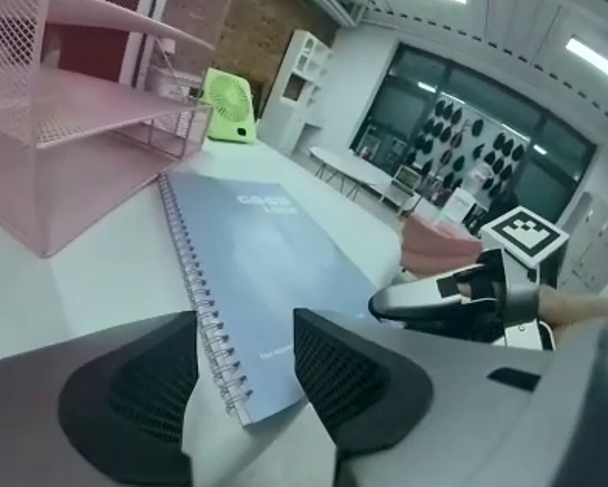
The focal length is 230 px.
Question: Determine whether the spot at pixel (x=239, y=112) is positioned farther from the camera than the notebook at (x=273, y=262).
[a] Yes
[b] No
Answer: a

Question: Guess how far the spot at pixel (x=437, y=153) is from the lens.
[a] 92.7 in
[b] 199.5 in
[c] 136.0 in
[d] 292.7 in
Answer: c

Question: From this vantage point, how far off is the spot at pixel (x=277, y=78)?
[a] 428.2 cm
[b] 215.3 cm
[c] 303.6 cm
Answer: c

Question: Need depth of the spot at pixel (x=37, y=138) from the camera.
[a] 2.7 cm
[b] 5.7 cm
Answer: b

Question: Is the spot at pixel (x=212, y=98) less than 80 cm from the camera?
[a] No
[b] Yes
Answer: b

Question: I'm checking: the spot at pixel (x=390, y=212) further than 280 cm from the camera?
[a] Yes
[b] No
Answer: a

